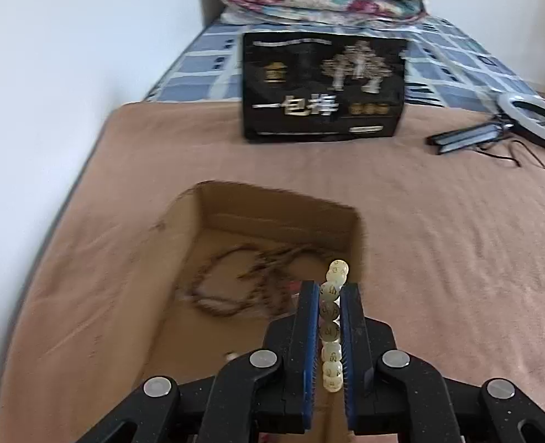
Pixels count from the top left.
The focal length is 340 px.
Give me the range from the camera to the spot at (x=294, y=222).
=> Its depth is about 32.8 centimetres.
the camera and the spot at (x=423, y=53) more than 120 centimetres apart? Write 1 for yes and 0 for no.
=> 0
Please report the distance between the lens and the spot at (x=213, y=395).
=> About 6.8 centimetres from the camera.
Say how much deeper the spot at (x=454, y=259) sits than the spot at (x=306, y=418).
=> I'd say 25.8 centimetres.
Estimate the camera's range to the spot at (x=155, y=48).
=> About 66.2 centimetres from the camera.
